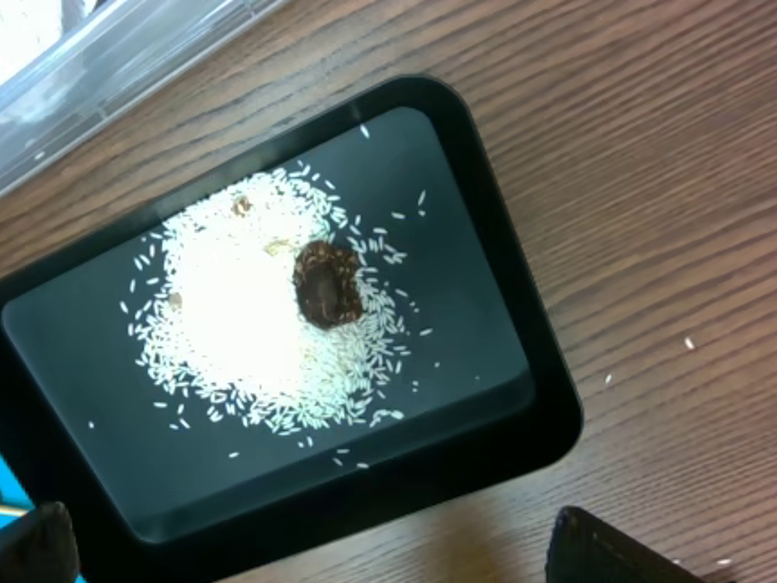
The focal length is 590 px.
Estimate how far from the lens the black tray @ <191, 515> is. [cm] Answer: The depth of the black tray @ <191, 515> is 34.6cm.
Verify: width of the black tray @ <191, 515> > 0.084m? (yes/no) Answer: yes
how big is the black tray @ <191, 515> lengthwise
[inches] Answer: In the real world, the longest dimension of the black tray @ <191, 515> is about 11.1in.
